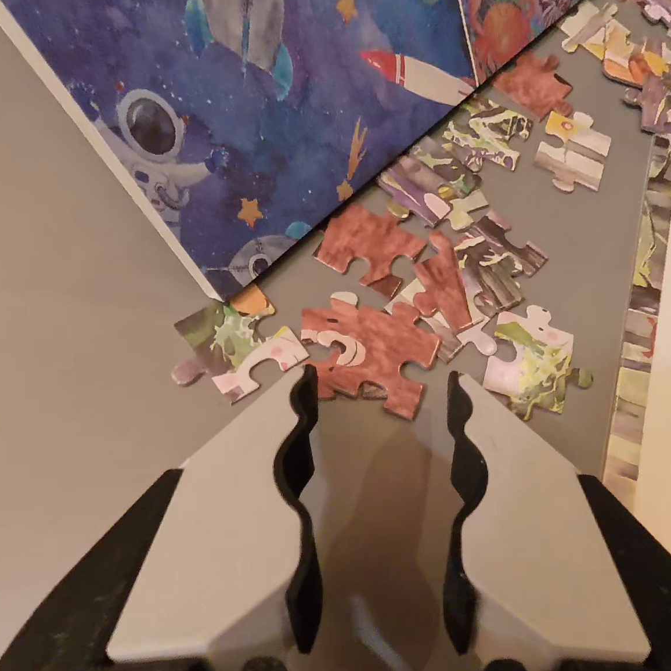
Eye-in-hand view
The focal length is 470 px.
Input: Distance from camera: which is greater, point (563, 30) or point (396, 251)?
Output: Point (563, 30)
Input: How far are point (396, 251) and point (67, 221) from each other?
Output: 11.8 centimeters
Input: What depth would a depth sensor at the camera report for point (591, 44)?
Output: 25.6 centimeters
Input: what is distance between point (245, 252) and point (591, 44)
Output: 21.8 centimeters
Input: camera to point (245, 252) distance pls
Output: 17.1 centimeters
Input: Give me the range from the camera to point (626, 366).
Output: 17.4 centimeters
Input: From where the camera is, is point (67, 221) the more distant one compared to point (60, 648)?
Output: Yes
